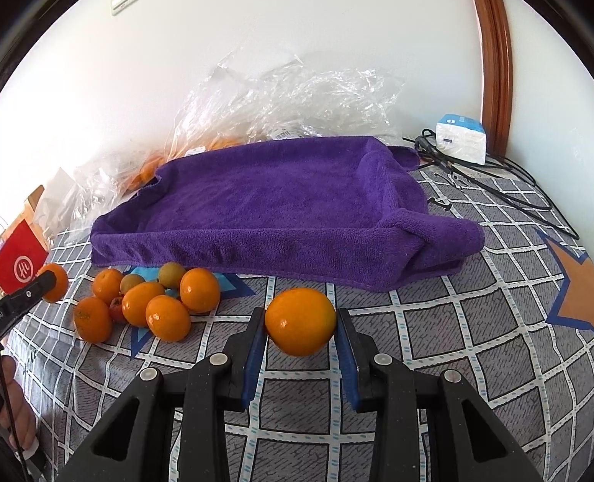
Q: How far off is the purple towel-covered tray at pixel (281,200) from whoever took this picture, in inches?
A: 10 inches
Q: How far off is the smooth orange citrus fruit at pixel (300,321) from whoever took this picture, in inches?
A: 4 inches
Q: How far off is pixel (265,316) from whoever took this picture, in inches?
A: 4 inches
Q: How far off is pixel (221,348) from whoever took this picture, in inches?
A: 5 inches
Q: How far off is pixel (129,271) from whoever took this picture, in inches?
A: 8 inches
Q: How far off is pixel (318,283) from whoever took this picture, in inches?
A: 6 inches
